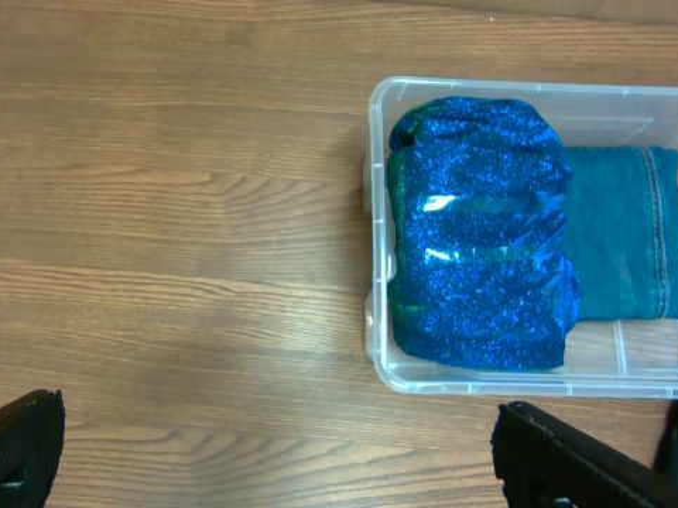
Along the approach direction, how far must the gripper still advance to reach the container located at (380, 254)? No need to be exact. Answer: 28 cm
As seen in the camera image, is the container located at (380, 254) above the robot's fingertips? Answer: yes
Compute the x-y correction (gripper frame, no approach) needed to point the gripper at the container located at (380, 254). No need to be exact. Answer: 8 cm right; 10 cm down
